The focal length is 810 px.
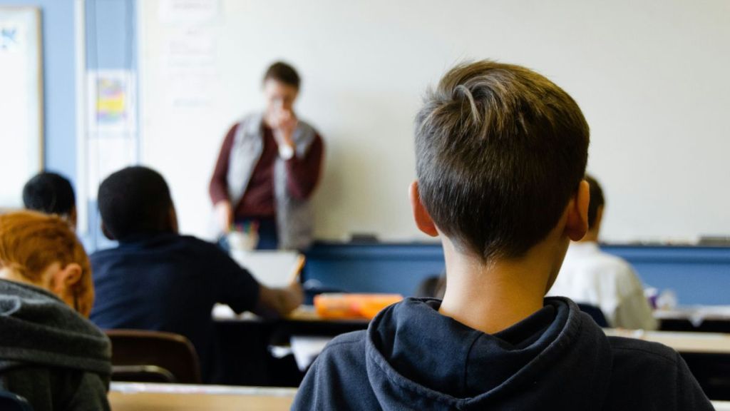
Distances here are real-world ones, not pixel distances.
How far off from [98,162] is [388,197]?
1.78 m

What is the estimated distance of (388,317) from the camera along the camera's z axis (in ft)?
2.69

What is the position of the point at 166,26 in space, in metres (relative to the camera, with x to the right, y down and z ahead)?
(-1.17, -1.05, 4.76)

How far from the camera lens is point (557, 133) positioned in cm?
78

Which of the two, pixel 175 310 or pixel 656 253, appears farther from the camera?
pixel 656 253

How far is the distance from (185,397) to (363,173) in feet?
10.5

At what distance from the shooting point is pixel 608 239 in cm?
440

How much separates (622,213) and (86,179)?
3.12m

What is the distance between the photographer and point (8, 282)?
137 cm

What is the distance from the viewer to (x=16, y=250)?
146 cm

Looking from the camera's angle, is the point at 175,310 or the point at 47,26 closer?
the point at 175,310

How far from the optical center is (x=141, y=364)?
187 centimetres

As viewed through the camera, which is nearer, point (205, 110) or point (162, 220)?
point (162, 220)

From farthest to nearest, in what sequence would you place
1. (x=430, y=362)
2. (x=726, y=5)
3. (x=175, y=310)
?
(x=726, y=5)
(x=175, y=310)
(x=430, y=362)

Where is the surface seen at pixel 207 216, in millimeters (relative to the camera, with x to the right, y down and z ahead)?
(-932, 65, 4785)

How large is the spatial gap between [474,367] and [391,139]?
3897 millimetres

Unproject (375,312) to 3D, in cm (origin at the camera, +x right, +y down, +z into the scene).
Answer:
(3, 32, 245)

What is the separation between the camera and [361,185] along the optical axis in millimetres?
4648

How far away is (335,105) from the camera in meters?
4.66

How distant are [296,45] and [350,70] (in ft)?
1.14

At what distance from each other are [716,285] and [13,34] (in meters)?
4.34

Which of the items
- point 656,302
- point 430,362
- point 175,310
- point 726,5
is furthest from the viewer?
point 726,5

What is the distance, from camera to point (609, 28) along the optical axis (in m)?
4.34
